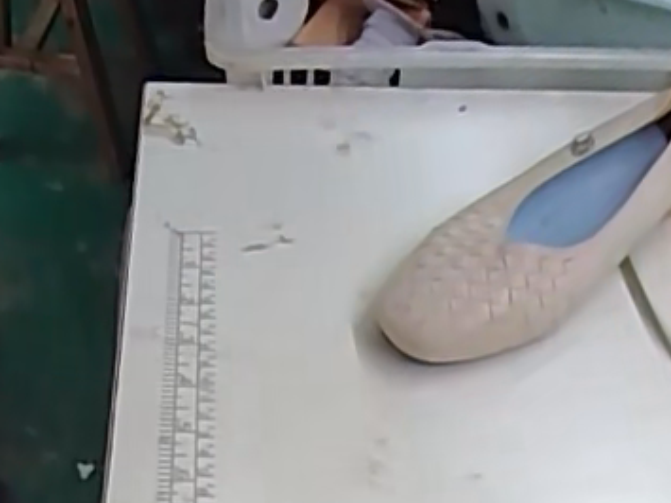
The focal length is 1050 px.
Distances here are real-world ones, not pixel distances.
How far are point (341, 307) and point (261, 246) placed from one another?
0.191 ft

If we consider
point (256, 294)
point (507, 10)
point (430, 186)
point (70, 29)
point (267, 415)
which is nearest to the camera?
point (267, 415)

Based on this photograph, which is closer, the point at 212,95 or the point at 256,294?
the point at 256,294

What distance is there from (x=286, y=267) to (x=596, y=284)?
157mm

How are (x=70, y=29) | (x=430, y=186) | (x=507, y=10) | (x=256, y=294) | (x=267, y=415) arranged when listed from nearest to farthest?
(x=267, y=415) → (x=256, y=294) → (x=430, y=186) → (x=507, y=10) → (x=70, y=29)

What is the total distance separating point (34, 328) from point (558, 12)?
1.001 meters

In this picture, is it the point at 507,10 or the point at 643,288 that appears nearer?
the point at 643,288

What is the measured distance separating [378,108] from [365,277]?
0.458 ft

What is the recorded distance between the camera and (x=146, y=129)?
1.997ft

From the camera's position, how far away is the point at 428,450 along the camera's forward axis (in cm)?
47.8

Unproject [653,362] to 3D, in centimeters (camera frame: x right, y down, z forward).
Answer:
(15.2, 5.3, 51.4)

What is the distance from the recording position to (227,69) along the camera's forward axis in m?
0.625

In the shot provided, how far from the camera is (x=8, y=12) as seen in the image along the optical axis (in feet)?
5.704

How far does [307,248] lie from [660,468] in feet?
0.672

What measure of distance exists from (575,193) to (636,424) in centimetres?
13.1

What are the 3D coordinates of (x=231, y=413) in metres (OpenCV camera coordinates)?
(-0.048, 0.074, 0.482)

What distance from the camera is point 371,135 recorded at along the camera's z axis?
0.628 m

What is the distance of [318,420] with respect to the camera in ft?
1.590

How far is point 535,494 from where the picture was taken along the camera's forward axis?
1.529 feet

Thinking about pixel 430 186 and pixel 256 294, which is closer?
pixel 256 294

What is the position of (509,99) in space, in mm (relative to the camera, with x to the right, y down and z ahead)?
(108, -95, 659)

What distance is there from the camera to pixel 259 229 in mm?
560

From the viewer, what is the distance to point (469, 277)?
50.1 cm
